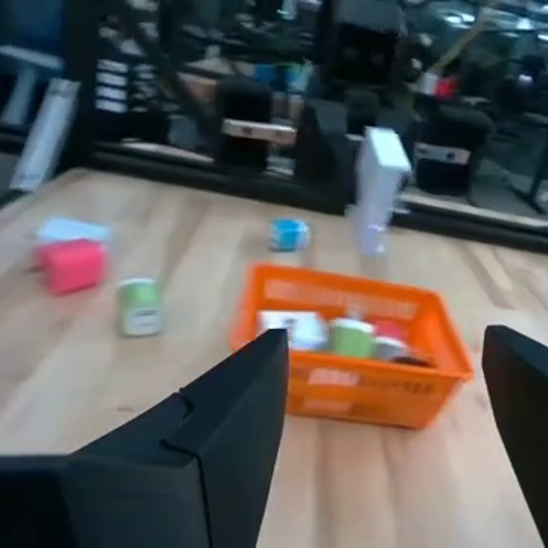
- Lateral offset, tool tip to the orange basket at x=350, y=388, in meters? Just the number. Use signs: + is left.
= 0.011
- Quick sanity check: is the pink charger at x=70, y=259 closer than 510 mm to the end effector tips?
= Yes.
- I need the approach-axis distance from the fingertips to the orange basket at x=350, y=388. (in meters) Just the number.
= 0.169
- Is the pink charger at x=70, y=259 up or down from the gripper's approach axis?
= down
